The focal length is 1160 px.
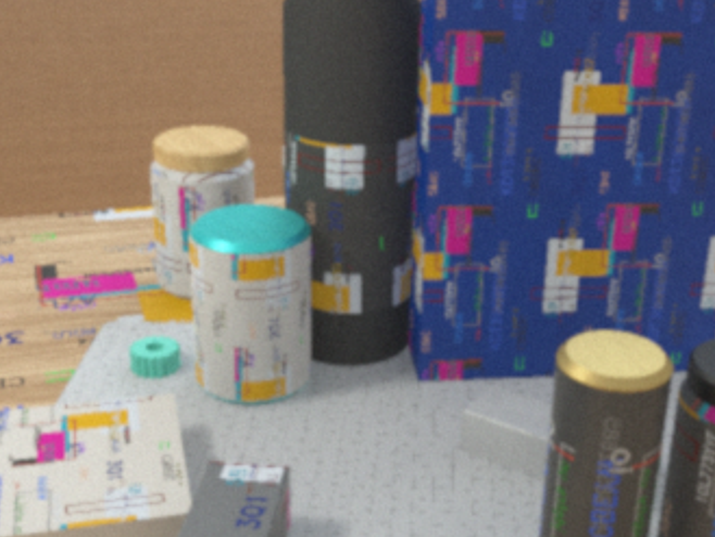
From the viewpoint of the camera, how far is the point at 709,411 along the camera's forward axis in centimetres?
53.4

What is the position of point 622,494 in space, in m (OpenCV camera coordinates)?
(0.121, 0.103, 0.521)

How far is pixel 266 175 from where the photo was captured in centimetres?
291.9

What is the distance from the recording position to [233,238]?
699 millimetres

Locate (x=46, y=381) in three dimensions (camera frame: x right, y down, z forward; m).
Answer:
(-0.199, 0.073, 0.763)

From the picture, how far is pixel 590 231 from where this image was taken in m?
0.731

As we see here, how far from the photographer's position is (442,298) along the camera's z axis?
2.431ft

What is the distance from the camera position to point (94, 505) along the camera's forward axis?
0.594m

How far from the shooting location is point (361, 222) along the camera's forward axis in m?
0.742

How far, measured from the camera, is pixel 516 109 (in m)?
0.694

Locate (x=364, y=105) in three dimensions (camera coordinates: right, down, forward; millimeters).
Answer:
(4, -100, 711)

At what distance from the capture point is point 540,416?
0.673 metres
